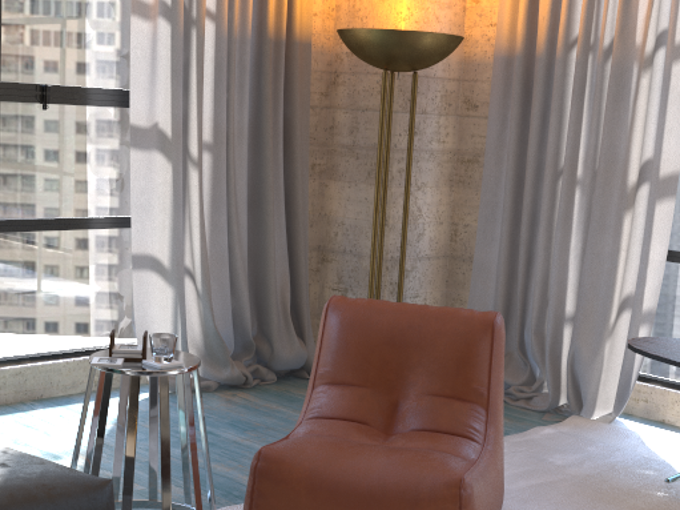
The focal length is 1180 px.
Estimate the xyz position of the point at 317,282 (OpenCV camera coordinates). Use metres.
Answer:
(-0.13, 0.16, 6.82)

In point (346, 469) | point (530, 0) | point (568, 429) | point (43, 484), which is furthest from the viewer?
point (530, 0)

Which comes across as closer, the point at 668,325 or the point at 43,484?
the point at 43,484

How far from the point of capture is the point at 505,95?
629 centimetres

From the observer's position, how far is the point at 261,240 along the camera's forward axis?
613 cm

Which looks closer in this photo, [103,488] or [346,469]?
[103,488]

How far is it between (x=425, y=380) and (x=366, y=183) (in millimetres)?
2499

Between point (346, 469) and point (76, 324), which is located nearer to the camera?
point (346, 469)

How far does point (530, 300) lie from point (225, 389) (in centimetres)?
165

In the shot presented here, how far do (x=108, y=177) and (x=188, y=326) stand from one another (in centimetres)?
84

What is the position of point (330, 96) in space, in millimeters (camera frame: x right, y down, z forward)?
(-53, -893, 6695)

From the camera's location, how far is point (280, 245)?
6.23 metres

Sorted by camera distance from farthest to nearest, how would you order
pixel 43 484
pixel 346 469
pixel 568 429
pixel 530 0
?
pixel 530 0, pixel 568 429, pixel 346 469, pixel 43 484

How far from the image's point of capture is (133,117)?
5640 mm

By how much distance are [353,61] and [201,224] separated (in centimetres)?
140

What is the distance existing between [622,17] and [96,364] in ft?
10.7

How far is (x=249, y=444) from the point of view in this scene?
5065 millimetres

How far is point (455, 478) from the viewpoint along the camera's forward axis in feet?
11.9

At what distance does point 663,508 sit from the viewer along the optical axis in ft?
14.8

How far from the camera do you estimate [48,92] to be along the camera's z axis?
550 cm

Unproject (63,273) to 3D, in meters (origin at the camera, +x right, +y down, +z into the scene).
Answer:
(-1.34, 0.09, 5.69)

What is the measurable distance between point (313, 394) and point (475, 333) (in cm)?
63

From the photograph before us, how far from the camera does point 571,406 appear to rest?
5.81 metres
